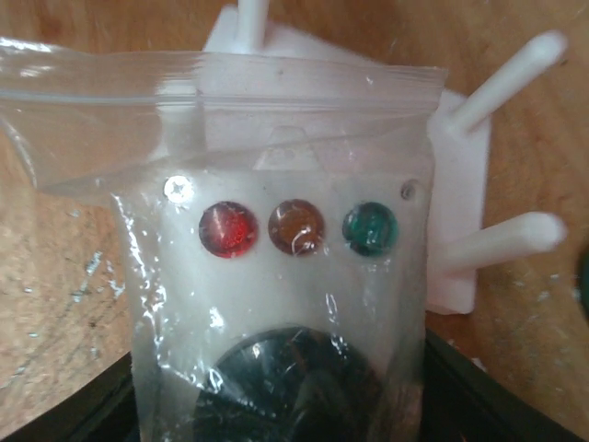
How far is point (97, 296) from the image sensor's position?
149 millimetres

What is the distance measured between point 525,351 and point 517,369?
0.011 m

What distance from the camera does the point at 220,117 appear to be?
16.7 centimetres

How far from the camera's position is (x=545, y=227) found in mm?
112

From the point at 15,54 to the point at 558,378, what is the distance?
0.312 m

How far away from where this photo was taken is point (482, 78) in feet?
0.752

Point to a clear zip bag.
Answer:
(276, 120)

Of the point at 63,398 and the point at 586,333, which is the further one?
the point at 586,333

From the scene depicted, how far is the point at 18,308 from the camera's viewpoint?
142 mm

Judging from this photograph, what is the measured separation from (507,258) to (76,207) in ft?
0.574

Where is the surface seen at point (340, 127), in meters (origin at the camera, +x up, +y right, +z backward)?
(0.045, 0.024, -0.176)

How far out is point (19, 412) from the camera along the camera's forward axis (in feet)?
0.433

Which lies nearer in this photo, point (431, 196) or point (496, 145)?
point (431, 196)

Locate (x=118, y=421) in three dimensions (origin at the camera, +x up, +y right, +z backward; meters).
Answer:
(-0.035, -0.030, -0.062)

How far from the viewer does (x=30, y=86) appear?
167 mm

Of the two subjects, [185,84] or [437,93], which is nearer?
[185,84]

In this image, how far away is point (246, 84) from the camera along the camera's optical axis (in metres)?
0.175
